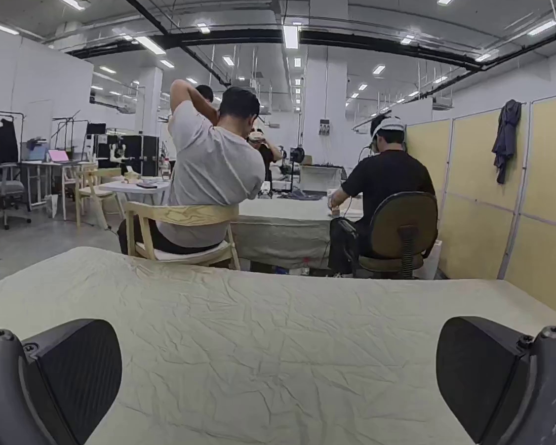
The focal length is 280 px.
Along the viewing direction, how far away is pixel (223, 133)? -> 116 centimeters or so.
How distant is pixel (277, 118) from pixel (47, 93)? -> roughly 576 centimeters
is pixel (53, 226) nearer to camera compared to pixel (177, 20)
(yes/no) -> yes
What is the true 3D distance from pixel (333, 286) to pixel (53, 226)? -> About 335 centimeters, straight-line.
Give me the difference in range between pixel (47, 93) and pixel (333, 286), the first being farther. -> Pixel (47, 93) is 293 centimeters farther back.
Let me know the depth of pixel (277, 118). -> Roughly 726 centimeters.
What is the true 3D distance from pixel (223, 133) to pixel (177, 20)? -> 683 centimeters or so.
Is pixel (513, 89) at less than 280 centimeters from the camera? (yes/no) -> no
